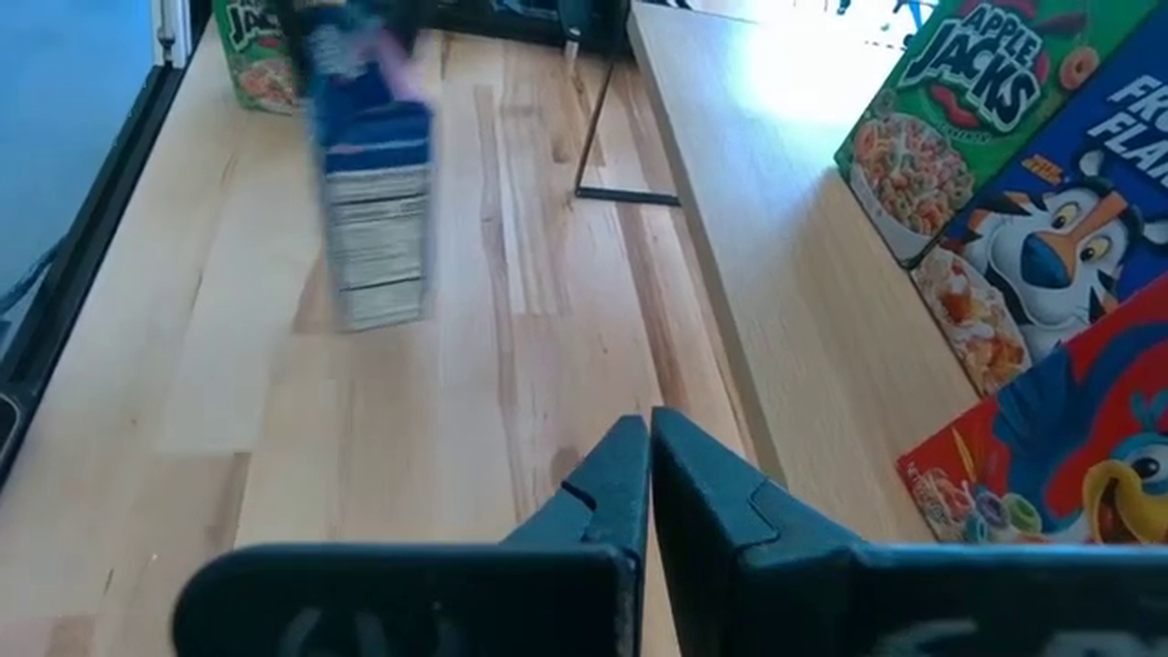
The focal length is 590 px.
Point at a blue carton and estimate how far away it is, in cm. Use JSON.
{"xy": [371, 119], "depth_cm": 24.4}
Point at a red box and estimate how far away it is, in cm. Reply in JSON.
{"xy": [1041, 471], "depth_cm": 15.0}
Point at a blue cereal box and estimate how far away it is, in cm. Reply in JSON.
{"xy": [1048, 252], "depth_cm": 18.4}
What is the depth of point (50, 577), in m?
0.240
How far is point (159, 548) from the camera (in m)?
0.255
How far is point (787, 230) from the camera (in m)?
0.249
